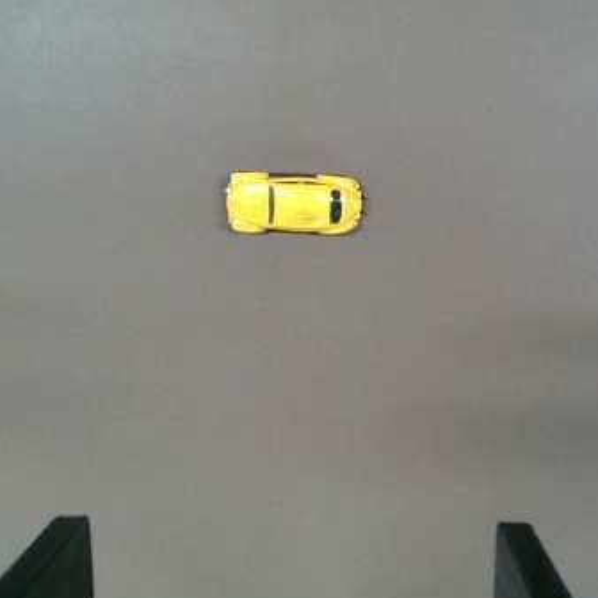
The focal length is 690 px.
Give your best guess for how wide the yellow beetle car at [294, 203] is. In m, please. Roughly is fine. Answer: 0.04 m
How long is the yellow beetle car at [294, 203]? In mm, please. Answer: 108 mm
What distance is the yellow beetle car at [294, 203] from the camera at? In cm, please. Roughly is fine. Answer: 52 cm
